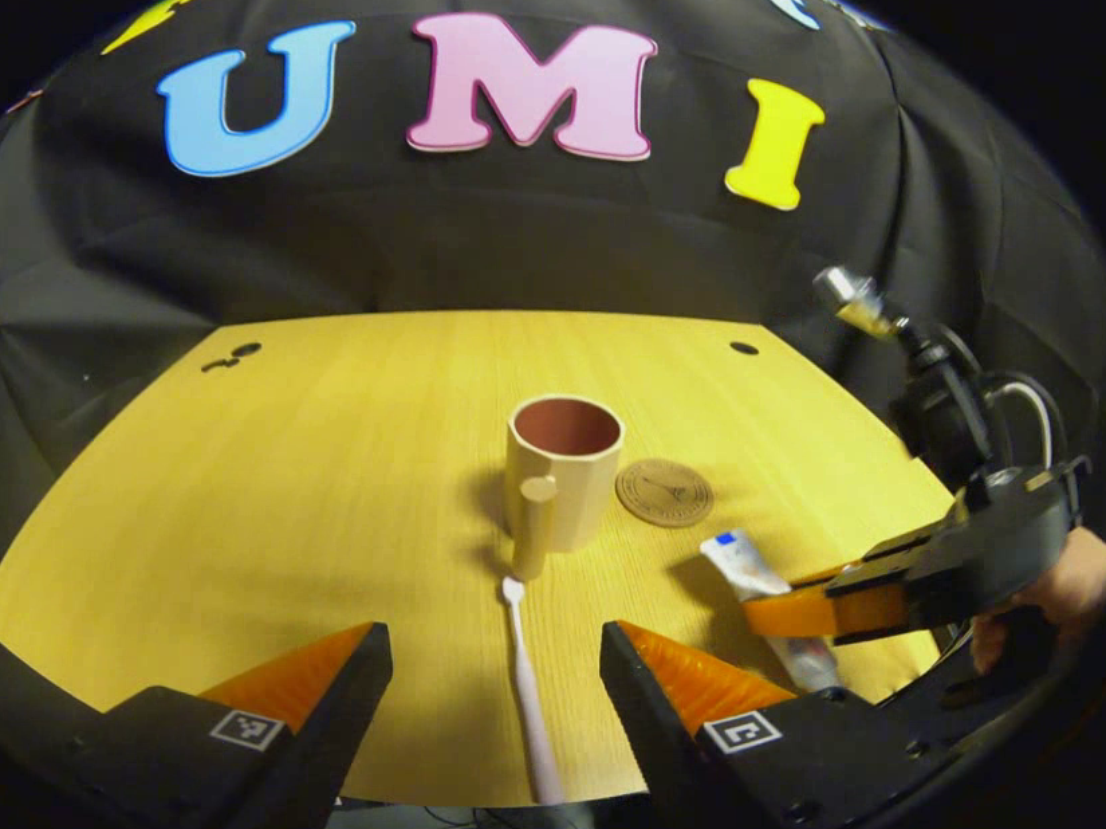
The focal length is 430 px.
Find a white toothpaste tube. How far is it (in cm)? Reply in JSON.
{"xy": [807, 656], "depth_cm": 17.9}
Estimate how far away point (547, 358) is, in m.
0.564
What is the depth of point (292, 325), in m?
0.674
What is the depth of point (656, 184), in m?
0.529
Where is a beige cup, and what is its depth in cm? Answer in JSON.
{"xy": [563, 428], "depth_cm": 30.9}
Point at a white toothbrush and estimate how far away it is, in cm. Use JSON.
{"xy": [522, 680], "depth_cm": 21.1}
